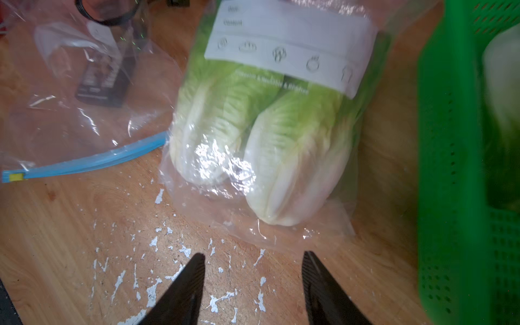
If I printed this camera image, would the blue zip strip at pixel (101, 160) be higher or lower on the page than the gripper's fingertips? In the camera image, the blue zip strip at pixel (101, 160) appears higher than the gripper's fingertips.
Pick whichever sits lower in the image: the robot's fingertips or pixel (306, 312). In the image, pixel (306, 312) appears lower than the robot's fingertips.
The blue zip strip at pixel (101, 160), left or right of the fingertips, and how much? It's 19 cm left.
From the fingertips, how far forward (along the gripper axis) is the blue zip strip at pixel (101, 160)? About 14 cm.
